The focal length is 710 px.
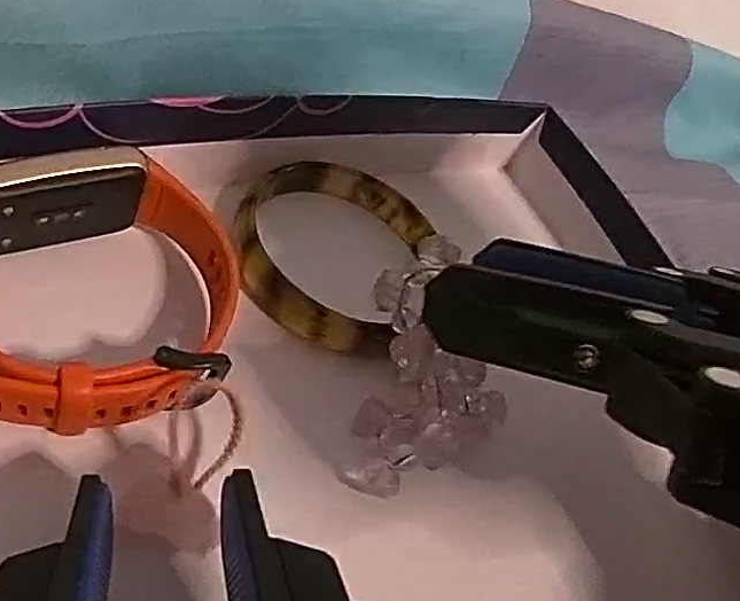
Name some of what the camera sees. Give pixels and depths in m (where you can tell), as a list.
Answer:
- orange watch [67,309]: 0.146 m
- clear crystal bead bracelet [421,411]
- small pink bracelet [191,458]
- tortoiseshell bangle [318,262]

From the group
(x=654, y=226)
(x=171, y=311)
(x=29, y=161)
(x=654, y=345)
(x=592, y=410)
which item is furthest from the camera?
(x=654, y=226)

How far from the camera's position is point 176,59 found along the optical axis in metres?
0.218

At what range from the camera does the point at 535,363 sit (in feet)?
0.443

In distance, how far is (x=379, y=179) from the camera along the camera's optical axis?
22.1 cm

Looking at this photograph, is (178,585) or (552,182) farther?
(552,182)

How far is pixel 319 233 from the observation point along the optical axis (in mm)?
196

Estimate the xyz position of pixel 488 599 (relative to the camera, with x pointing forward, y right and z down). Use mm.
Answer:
(152, 31, 67)

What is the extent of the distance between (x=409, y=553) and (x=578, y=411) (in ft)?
0.256

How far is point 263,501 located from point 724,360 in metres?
0.094

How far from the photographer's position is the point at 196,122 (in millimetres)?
169

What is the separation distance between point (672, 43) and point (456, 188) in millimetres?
251

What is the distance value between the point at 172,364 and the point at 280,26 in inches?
5.85

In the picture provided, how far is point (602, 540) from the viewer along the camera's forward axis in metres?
0.178

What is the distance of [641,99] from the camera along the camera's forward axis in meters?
0.391

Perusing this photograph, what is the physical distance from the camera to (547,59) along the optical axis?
0.322m

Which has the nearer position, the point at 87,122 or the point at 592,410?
the point at 87,122

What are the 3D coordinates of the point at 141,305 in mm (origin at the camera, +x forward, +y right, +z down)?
(156, -52, 1)
